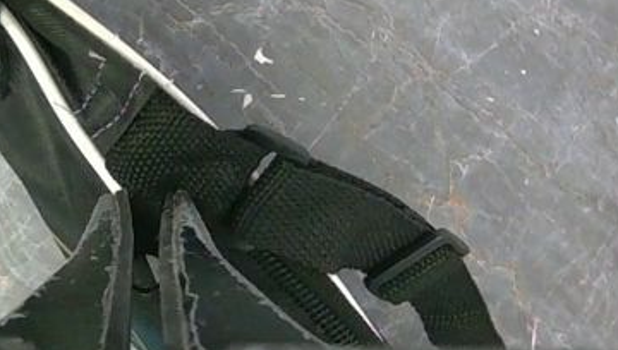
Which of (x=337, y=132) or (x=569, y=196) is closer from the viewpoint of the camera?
(x=337, y=132)

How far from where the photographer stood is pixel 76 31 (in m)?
0.136

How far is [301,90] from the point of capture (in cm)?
41.0

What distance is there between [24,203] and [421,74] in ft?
0.751

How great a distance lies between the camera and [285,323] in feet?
0.276

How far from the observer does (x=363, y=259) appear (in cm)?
15.8

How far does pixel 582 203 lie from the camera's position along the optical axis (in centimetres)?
46.2

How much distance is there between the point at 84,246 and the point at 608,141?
0.416 metres

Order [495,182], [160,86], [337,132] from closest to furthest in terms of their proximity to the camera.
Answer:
[160,86] < [337,132] < [495,182]

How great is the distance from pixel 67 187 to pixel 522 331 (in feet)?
1.127

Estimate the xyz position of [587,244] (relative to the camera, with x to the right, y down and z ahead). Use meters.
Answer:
(0.153, 0.038, 0.461)

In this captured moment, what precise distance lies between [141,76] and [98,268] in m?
0.051

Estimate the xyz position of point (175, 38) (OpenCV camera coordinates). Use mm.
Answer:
(-71, -73, 388)

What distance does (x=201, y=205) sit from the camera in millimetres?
141

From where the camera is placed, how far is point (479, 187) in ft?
1.447

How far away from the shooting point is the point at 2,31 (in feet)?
0.462

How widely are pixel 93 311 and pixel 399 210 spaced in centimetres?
8.3

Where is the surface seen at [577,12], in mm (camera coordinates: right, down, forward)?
(154, -96, 470)

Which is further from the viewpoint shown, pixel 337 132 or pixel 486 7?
pixel 486 7

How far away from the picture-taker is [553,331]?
45.1 centimetres

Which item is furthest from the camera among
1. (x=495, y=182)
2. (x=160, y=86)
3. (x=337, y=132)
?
(x=495, y=182)

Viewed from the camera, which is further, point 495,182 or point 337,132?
point 495,182
